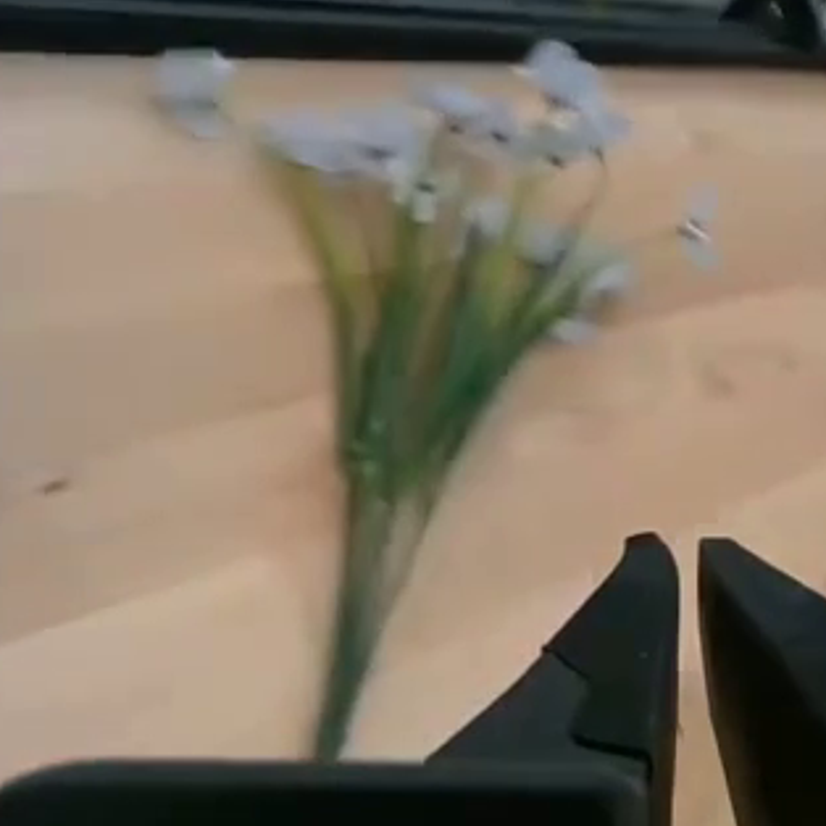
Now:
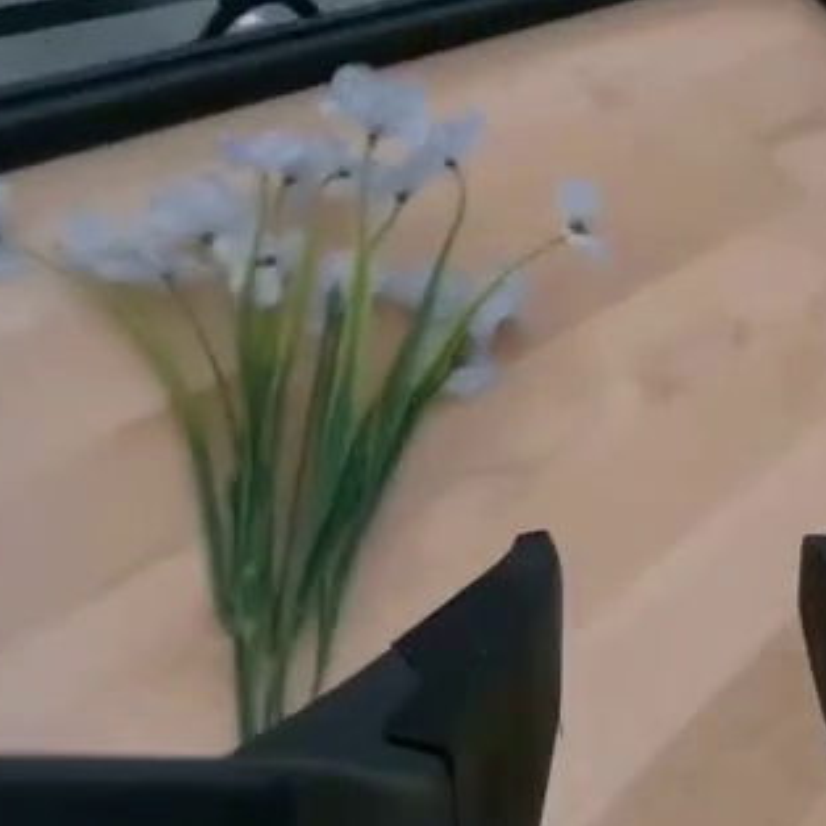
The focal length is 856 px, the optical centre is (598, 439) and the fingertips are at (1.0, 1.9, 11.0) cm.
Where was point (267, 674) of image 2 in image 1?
[377, 513]
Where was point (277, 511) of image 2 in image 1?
[405, 387]
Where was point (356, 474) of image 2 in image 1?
[482, 376]
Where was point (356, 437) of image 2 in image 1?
[486, 346]
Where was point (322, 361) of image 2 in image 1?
[459, 279]
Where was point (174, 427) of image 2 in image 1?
[325, 298]
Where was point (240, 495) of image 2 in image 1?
[376, 367]
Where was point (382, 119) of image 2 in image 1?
[565, 93]
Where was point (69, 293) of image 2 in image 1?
[258, 166]
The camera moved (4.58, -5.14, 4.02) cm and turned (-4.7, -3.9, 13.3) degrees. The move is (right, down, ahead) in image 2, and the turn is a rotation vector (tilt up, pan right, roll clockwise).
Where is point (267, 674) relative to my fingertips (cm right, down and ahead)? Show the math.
Same point in image 1: (377, 513)
Lens distortion: small
Corrected for the turn = (377, 513) rotated by (4.7, 3.9, -13.3) degrees = (453, 484)
Shift in y = 484 - 674 = -190 px
Pixels from centre = 484 - 439 = 45 px
Depth = (focal length × move down - pixels from centre × move ahead) / shift = (856 × (-5.14) - 45 × 4.02) / (-190) = (-4399.84 - 180.9) / (-190) = -4580.74 / (-190) = 24.1 cm
Right of the camera = (x - centre x) × depth / focal length = (267 - 598) × 24.1 / 856 = -9.3 cm
Down from the camera = (y - centre y) × depth / focal length = (674 - 439) × 24.1 / 856 = 6.6 cm
From the fingertips = (right, down, depth) - fingertips = (-9.3, 6.6, 24.1) - (1.0, 1.9, 11.0) = (-10.3, 4.7, 13.1) cm
Between the fingers? no
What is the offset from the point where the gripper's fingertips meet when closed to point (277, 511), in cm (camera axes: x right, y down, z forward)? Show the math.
Same point in image 1: (405, 387)
Lens distortion: small
Corrected for the turn = (405, 387) rotated by (4.7, 3.9, -13.3) degrees = (449, 357)
Shift in x = 449 - 277 = 172 px
Pixels from centre = 449 - 598 = -149 px
Depth = (focal length × move right - pixels from centre × move ahead) / shift = (856 × 4.58 - (-149) × 4.02) / 172 = (3920.48 - (-598.98)) / 172 = 4519.46 / 172 = 26.3 cm
Right of the camera = (x - centre x) × depth / focal length = (277 - 598) × 26.3 / 856 = -9.9 cm
Down from the camera = (y - centre y) × depth / focal length = (511 - 439) × 26.3 / 856 = 2.2 cm
From the fingertips = (right, down, depth) - fingertips = (-9.9, 2.2, 26.3) - (1.0, 1.9, 11.0) = (-10.9, 0.3, 15.3) cm
Between the fingers? no
